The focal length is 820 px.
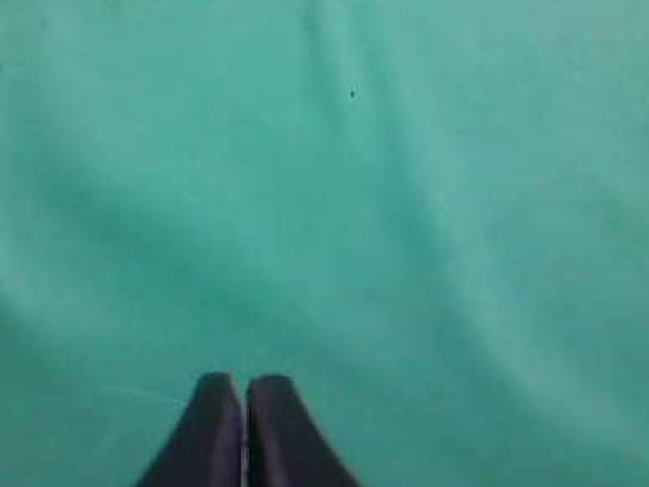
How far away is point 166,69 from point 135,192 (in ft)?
0.146

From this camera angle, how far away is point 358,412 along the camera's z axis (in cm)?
26.2

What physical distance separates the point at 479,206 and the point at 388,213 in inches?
1.20

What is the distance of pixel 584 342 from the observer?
27.6cm

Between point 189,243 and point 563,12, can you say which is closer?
point 189,243

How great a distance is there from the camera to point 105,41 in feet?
0.905

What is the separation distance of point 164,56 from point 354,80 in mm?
66

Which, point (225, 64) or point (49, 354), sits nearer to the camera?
point (49, 354)

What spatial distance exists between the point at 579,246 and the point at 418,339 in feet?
0.204

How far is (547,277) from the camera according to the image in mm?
278

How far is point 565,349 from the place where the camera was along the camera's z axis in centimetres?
27.5

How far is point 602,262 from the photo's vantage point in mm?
282

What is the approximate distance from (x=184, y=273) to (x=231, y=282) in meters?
0.015

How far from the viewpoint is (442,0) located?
29.2 cm

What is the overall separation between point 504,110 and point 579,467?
0.381ft

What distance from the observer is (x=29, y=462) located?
24.9cm

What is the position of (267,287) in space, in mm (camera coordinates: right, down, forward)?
(-18, 14, 266)

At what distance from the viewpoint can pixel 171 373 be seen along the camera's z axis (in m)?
0.257

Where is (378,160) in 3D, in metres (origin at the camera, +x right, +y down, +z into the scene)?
(0.018, -0.028, 0.278)

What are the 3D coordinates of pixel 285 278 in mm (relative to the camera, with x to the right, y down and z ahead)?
(-13, 11, 267)
